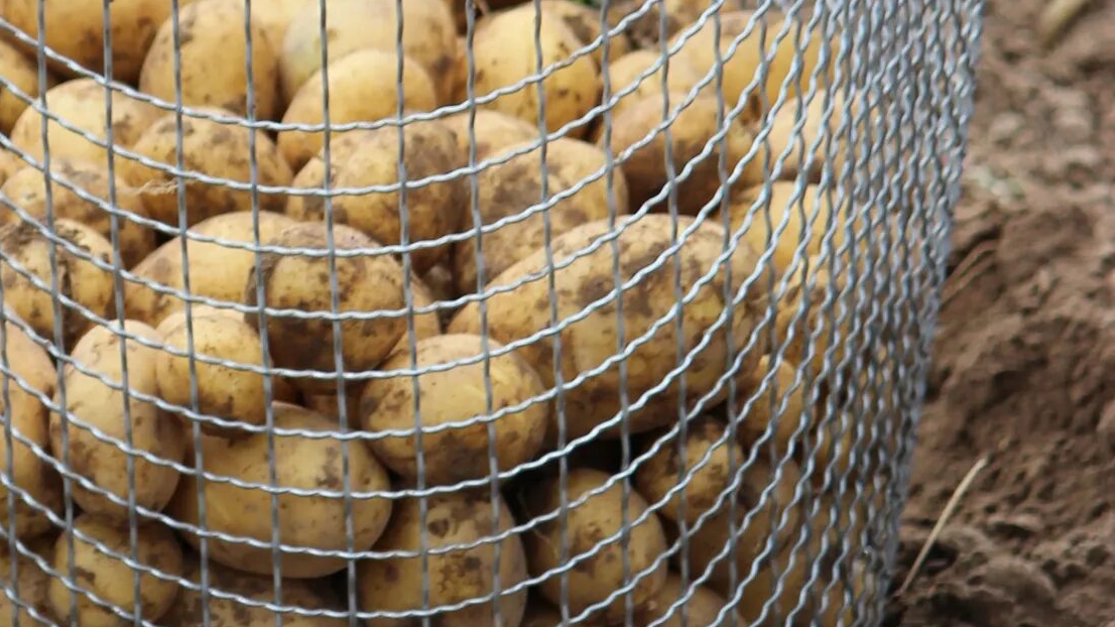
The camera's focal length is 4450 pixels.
(1) Give your best guess for how wide the potato @ (626, 326) is. (in cm) Just the number.
Solution: 4.8
(2) How far do you reckon the wire mesh basket @ (260, 123) is from the potato @ (626, 326), in cm? Just the number.
Solution: 10.4
(3) Let me know the depth of the potato @ (626, 326). (in cm) Just the number.
Solution: 106.6
(4) I want to know how far the wire mesh basket is from the camera. (in cm) Just the number.
Solution: 109.6
